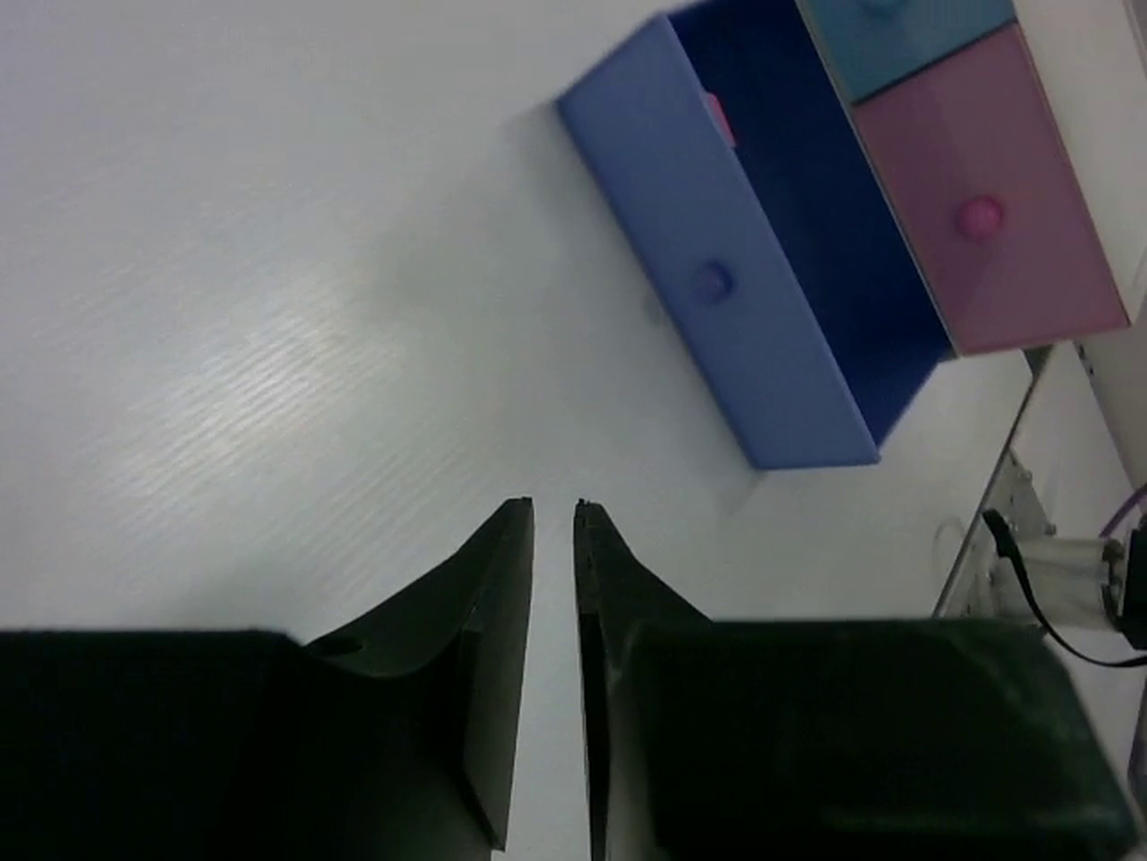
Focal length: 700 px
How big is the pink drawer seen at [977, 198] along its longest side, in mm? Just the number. 152
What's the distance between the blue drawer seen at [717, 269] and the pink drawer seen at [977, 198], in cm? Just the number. 13.5
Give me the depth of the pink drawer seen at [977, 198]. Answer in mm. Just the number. 341
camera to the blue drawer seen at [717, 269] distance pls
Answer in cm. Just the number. 33.1
